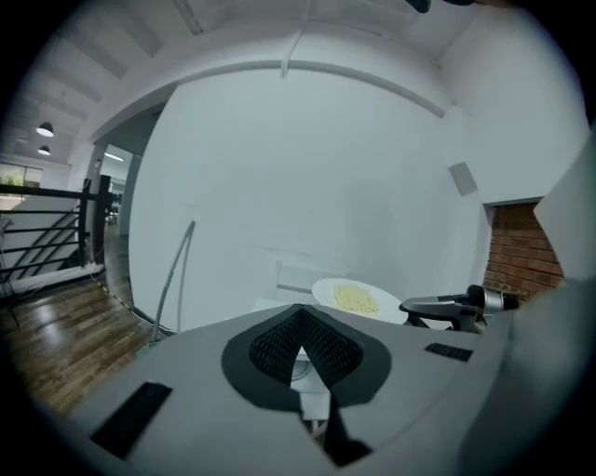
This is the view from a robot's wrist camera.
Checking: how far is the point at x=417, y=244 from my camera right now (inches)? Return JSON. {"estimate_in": 26.3}
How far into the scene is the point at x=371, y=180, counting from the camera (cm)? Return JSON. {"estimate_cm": 65.3}
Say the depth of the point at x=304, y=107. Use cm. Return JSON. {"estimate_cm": 63.2}
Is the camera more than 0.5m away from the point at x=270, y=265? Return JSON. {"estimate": true}
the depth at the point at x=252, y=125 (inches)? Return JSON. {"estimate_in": 25.2}
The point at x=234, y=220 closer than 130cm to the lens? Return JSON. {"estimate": true}
